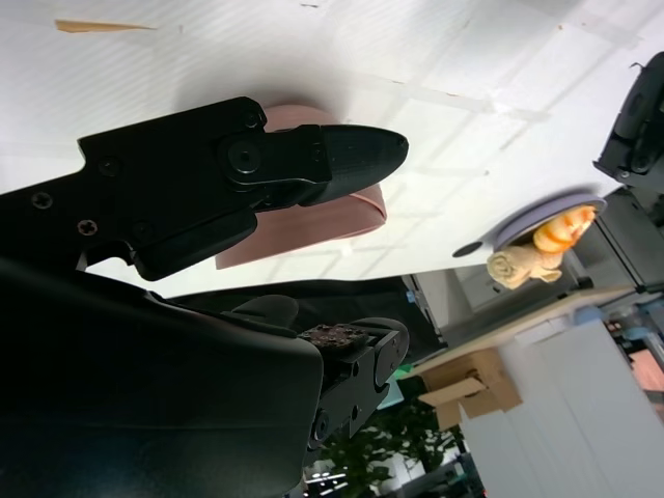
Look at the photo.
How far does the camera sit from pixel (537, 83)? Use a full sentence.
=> Pixel (537, 83) appears at a camera distance of 14.8 in.
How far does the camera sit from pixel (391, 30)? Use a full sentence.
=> Pixel (391, 30) appears at a camera distance of 10.6 in.
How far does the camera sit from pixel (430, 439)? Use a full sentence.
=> Pixel (430, 439) appears at a camera distance of 133.6 in.
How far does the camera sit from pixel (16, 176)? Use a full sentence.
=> Pixel (16, 176) appears at a camera distance of 10.6 in.
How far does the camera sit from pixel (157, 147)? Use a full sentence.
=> Pixel (157, 147) appears at a camera distance of 3.0 in.
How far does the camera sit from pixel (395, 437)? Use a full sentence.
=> Pixel (395, 437) appears at a camera distance of 131.6 in.
